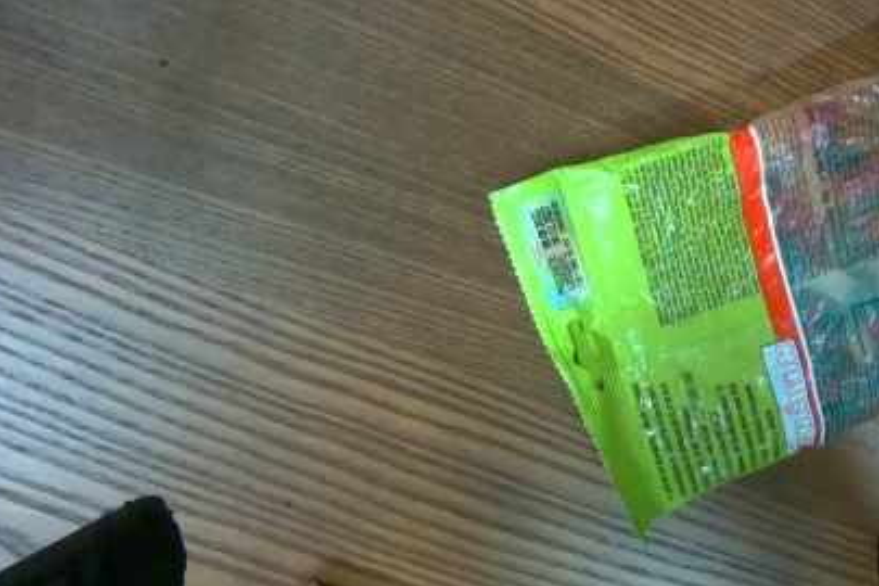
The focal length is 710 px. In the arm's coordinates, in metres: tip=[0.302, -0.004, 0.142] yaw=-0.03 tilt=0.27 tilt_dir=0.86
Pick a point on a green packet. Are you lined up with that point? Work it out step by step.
Green packet: pixel (758, 263)
Where the gripper would land: (457, 272)
Offset right in the image ≈ 0.104 m
Offset up in the image ≈ 0.004 m
Image right, in the arm's axes = (cos(yaw), sin(yaw)) = (cos(-0.03), sin(-0.03)) = (1.000, -0.030)
Image up, in the arm's axes = (-sin(yaw), cos(yaw)) = (0.030, 1.000)
Move = offset right × image right + offset up × image up = 0.104 × (1.000, -0.030) + 0.004 × (0.030, 1.000) = (0.104, 0.001) m
Goal = tip + move = (0.302, -0.004) + (0.104, 0.001) = (0.406, -0.003) m
Length of the move = √(0.104² + 0.001²) = 0.104 m
Lined up (within 0.02 m)? 0.104 ≥ 0.02, so no
